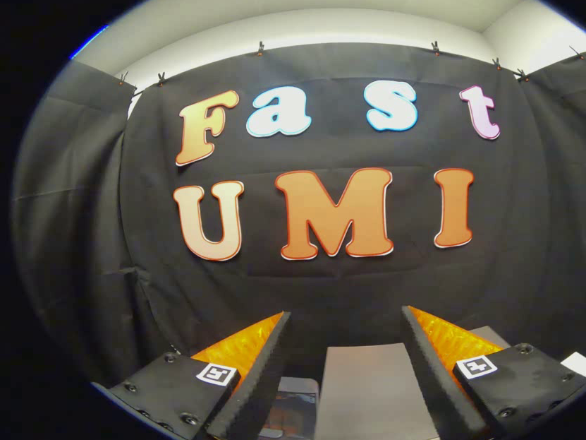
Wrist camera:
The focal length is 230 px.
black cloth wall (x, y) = (x=338, y=284)
